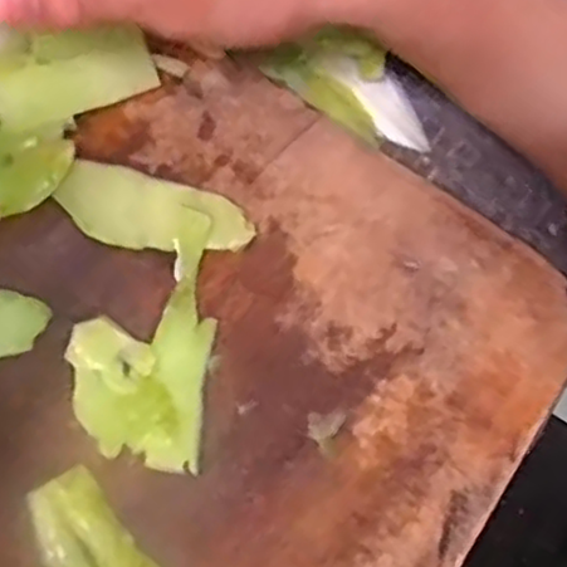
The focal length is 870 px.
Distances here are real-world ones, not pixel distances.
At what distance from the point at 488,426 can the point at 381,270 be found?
0.070 metres

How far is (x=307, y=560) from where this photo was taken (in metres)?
0.308

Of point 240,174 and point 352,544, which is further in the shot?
point 240,174

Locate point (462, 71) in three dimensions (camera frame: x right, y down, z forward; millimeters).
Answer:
(69, -82, 334)

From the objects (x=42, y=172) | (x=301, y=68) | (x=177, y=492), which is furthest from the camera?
(x=301, y=68)

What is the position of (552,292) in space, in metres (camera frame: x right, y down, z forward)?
(0.107, 0.003, 0.352)

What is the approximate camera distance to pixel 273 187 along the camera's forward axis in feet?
1.164

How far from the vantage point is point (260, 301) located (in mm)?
339

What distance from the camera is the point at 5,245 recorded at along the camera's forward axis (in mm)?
335

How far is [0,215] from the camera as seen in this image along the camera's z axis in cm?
33.8

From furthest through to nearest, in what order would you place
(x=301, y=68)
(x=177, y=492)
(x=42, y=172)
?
(x=301, y=68) > (x=42, y=172) > (x=177, y=492)

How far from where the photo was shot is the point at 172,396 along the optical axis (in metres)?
0.319

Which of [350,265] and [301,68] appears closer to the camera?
[350,265]

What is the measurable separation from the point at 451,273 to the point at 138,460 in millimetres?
140

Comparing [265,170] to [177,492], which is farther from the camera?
[265,170]

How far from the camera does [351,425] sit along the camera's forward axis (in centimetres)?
32.6

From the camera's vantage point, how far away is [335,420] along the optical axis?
0.326 meters

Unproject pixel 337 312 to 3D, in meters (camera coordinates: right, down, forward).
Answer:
(0.021, 0.011, 0.340)

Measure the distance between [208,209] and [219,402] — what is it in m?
0.076

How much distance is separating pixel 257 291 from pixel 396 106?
12.3 cm

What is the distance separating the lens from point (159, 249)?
0.339m

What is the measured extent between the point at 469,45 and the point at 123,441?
0.193 metres
